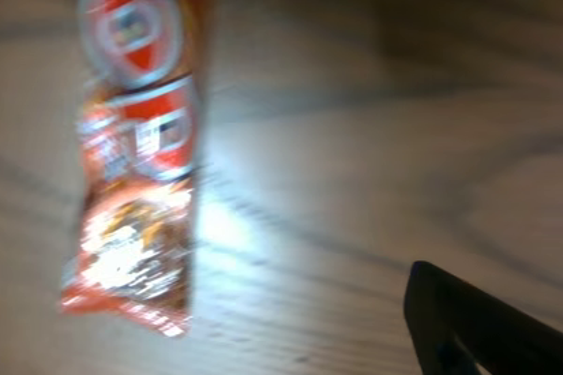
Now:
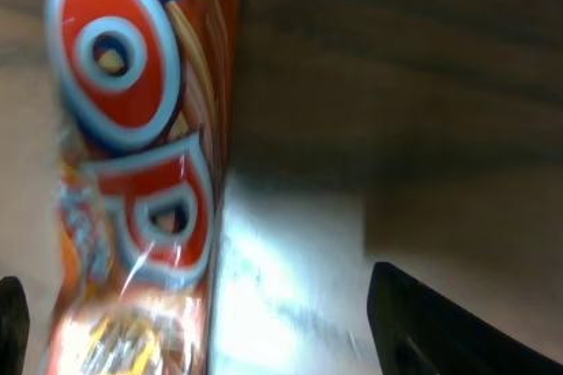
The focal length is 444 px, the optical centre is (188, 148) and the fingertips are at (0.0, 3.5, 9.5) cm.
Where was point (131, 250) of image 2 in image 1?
[141, 157]
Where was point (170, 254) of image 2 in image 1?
[171, 158]
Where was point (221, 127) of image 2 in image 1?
[205, 72]
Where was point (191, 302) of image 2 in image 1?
[182, 193]
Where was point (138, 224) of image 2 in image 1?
[146, 138]
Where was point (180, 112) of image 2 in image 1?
[181, 62]
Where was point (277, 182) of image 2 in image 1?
[245, 110]
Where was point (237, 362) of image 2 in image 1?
[213, 245]
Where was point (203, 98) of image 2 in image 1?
[197, 52]
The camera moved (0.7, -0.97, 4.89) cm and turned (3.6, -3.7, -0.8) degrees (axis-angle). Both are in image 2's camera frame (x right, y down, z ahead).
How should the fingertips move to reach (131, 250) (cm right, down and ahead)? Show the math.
In image 1: (141, 157)
Lens distortion: small
Corrected for the turn = (141, 157) rotated by (-3.6, 3.7, 0.8) degrees = (169, 184)
Disparity in y = 184 − 250 = -66 px
Pixels from centre = 184 − 148 = 36 px
Depth = (focal length × move down − pixels from centre × move ahead) ÷ disparity = (444 × (-0.97) − 36 × 4.89) ÷ (-66) = (-430.68 − 176.04) ÷ (-66) = -606.72 ÷ (-66) = 9.2 cm
Right of the camera = (x − centre x) × depth ÷ focal length = (131 − 188) × 9.2 ÷ 444 = -1.2 cm
Down from the camera = (y − centre y) × depth ÷ focal length = (250 − 148) × 9.2 ÷ 444 = 2.1 cm
Offset = (right, down, depth) − fingertips = (-1.2, 2.1, 9.2) − (0.0, 3.5, 9.5) = (-1.2, -1.4, -0.3) cm
Would the fingertips close on that exact spot? maybe
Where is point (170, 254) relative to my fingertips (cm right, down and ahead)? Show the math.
In image 1: (171, 158)
Lens distortion: small
Corrected for the turn = (171, 158) rotated by (-3.6, 3.7, 0.8) degrees = (199, 186)
Disparity in y = 186 − 254 = -68 px
Pixels from centre = 186 − 148 = 38 px
Depth = (focal length × move down − pixels from centre × move ahead) ÷ disparity = (444 × (-0.97) − 38 × 4.89) ÷ (-68) = (-430.68 − 185.82) ÷ (-68) = -616.5 ÷ (-68) = 9.1 cm
Right of the camera = (x − centre x) × depth ÷ focal length = (170 − 188) × 9.1 ÷ 444 = -0.4 cm
Down from the camera = (y − centre y) × depth ÷ focal length = (254 − 148) × 9.1 ÷ 444 = 2.2 cm
Offset = (right, down, depth) − fingertips = (-0.4, 2.2, 9.1) − (0.0, 3.5, 9.5) = (-0.4, -1.3, -0.4) cm
Would the fingertips close on that exact spot? maybe
